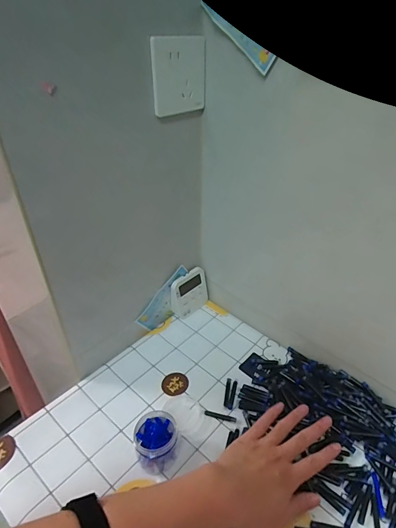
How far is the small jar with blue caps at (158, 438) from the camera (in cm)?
43.9
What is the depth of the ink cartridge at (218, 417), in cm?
49.7
